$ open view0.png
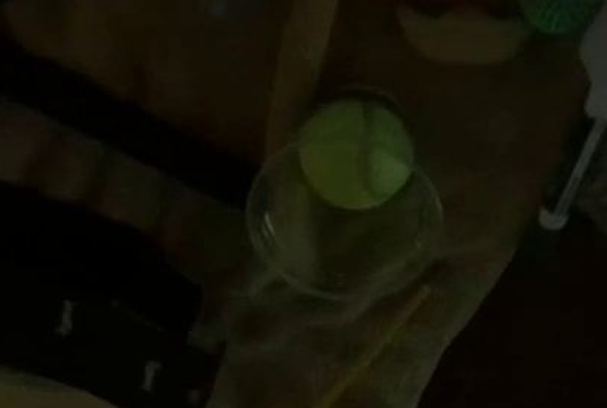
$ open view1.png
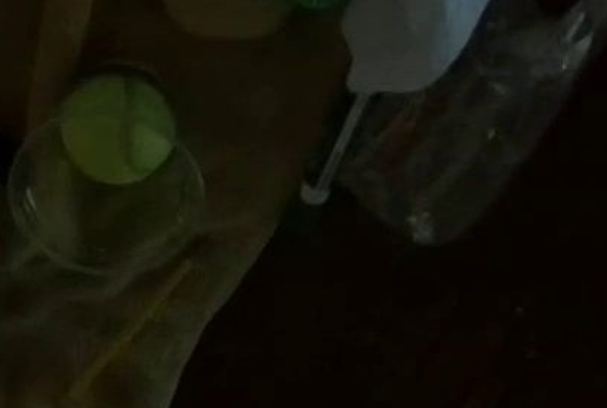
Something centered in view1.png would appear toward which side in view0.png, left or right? right
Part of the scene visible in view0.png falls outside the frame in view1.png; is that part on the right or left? left
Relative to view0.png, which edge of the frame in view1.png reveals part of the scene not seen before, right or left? right
